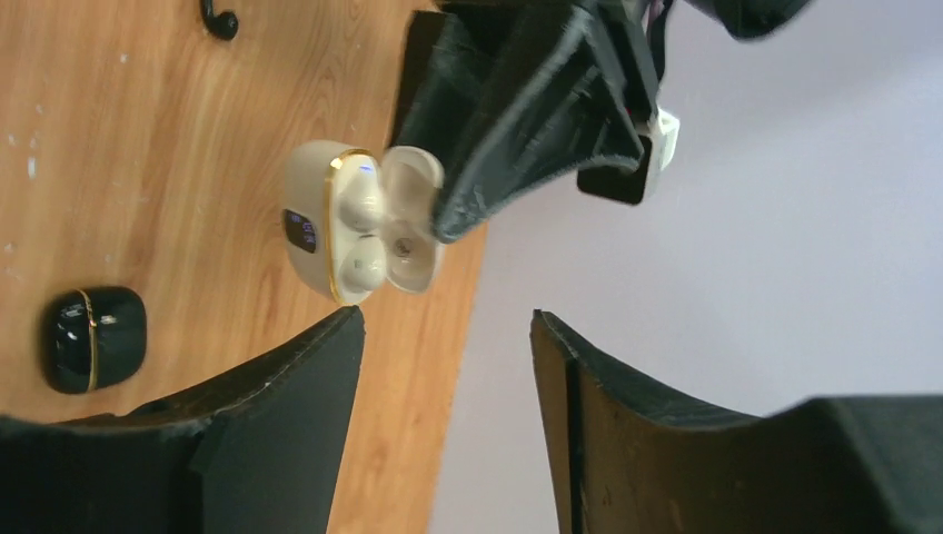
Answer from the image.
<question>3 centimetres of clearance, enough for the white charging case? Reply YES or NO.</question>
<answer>NO.</answer>
